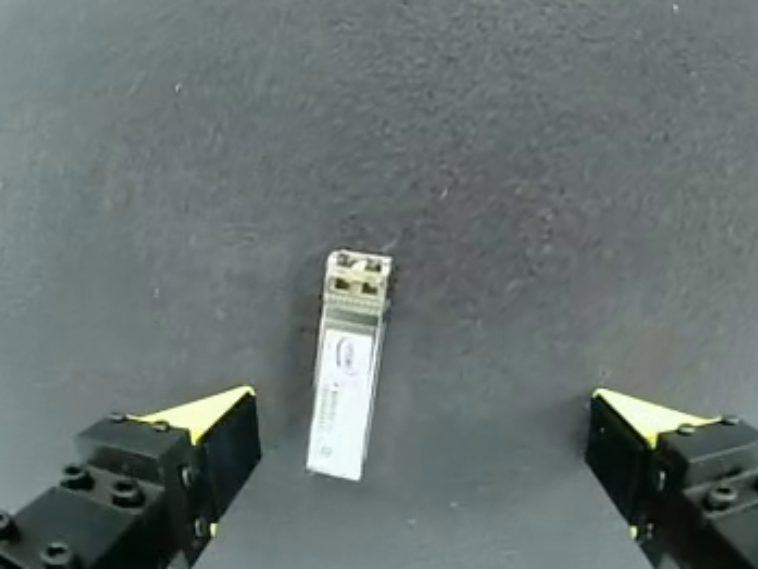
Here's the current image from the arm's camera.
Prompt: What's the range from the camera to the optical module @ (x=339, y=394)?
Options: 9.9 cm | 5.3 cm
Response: 9.9 cm

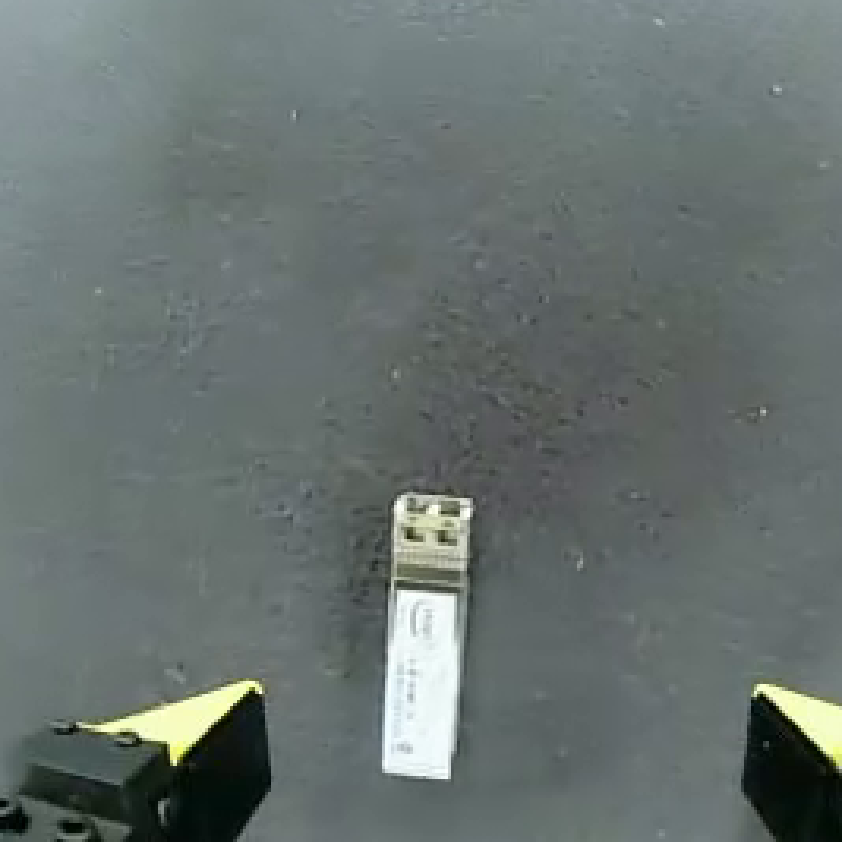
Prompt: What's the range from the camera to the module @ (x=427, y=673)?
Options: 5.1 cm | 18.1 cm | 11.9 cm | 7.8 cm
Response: 11.9 cm

